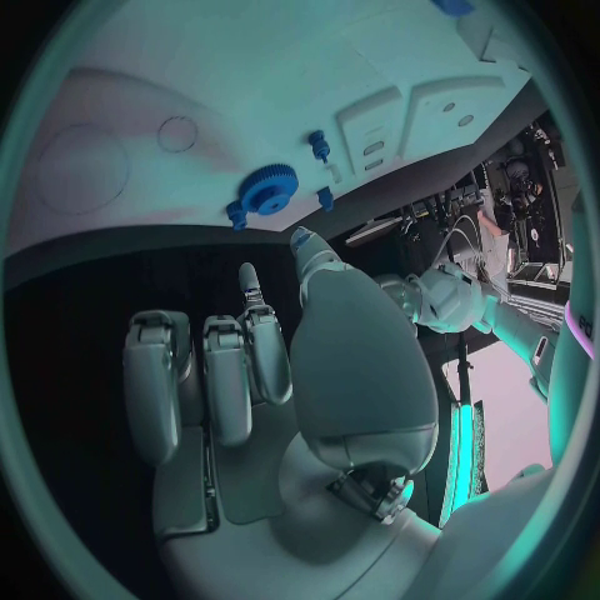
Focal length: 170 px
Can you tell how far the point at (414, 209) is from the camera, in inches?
40.4 inches.
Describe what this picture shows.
A wrist camera's wide-angle view shows a grey robotic hand near a pale work surface holding a blue gear and a few smaller blue parts, with another robot arm and equipment in the background.
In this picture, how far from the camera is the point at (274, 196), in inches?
5.7 inches.
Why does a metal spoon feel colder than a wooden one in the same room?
Metal conducts heat away from your skin faster than wood does.
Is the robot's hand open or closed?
Open, with nothing visibly held
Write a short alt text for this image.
A grey robot hand reaches toward blue parts at the edge of a pale table.
